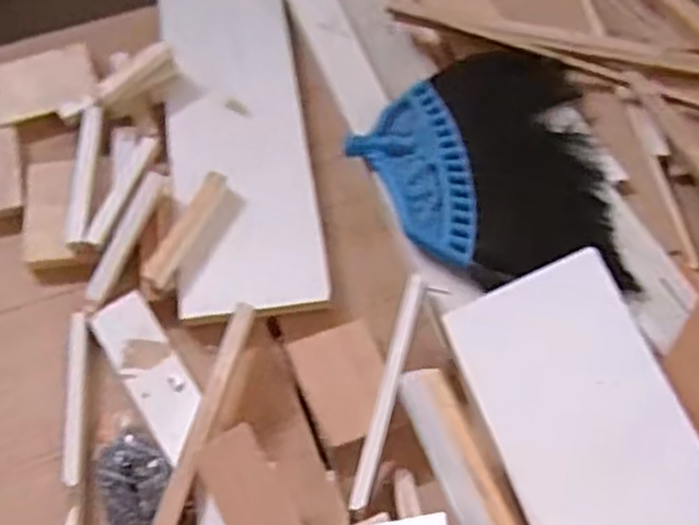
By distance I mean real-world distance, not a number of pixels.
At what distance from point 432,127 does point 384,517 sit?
15.53 inches

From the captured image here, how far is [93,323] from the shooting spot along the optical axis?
721 millimetres

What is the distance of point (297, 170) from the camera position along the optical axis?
81.6cm

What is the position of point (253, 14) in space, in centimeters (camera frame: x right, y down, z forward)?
(-11.1, -28.5, 89.6)

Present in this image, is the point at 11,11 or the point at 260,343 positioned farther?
the point at 11,11

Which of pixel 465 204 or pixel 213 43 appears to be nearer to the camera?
pixel 465 204

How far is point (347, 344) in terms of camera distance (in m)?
0.716

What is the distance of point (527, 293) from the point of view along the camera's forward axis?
67.3cm

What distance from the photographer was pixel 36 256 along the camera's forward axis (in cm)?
76.2

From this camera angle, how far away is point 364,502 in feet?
2.106

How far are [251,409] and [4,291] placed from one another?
0.281 m

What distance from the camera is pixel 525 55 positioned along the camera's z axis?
86.5 cm

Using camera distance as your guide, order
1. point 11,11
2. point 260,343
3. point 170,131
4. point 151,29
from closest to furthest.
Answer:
point 260,343 < point 170,131 < point 151,29 < point 11,11

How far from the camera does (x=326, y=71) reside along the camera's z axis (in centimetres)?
85.5

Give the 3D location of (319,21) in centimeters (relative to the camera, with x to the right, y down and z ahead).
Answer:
(-3.5, -27.1, 88.1)

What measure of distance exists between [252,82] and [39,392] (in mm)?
405

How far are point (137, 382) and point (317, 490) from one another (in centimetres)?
19.4

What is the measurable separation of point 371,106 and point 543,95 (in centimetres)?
18.5

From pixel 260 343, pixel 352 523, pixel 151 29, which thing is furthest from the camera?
pixel 151 29

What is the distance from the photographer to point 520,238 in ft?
2.421

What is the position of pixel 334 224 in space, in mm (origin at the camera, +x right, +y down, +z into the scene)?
(-17, -39, 805)

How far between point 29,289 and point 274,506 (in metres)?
0.341

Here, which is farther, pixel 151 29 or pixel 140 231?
pixel 151 29
